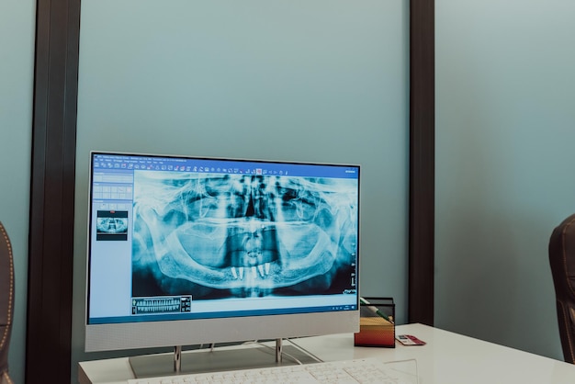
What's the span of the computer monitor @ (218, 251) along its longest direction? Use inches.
It's about 20.4 in long.

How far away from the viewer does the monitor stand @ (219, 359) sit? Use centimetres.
The monitor stand @ (219, 359) sits about 160.8 cm away.

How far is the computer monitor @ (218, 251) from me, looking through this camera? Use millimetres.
Its depth is about 1557 mm.

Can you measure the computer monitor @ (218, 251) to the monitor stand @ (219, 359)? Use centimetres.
About 22.5 cm.

